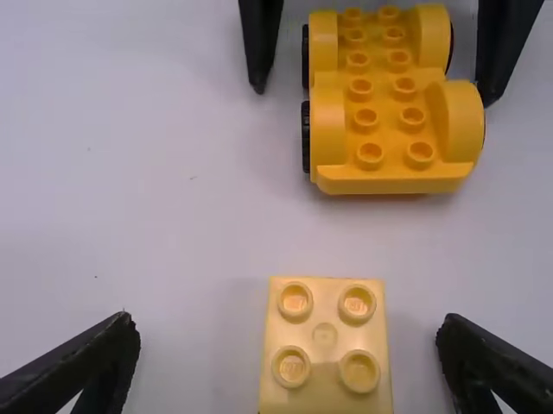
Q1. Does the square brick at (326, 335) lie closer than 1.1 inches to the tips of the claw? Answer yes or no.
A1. Yes.

